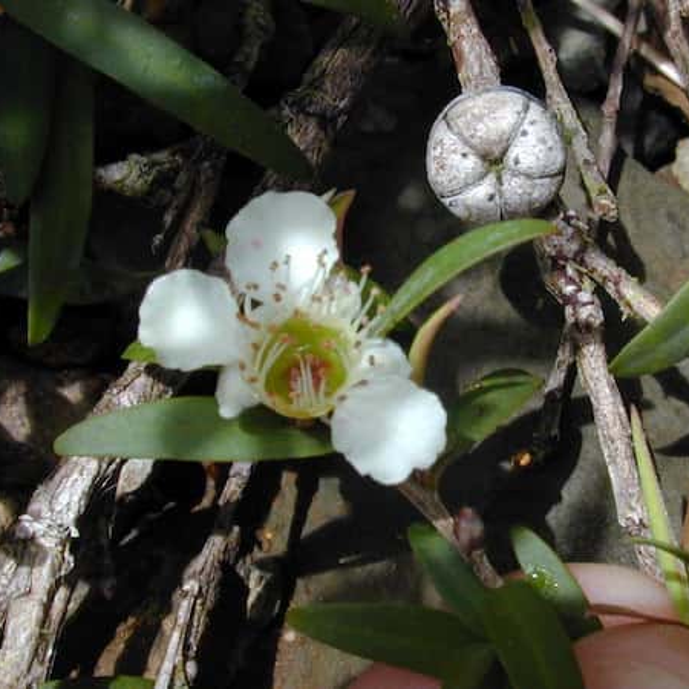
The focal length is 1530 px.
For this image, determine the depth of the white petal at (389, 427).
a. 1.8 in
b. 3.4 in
b.
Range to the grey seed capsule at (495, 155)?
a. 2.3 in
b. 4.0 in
b.
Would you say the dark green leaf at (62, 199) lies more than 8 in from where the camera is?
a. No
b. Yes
a.
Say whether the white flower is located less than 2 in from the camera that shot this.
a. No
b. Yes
a.
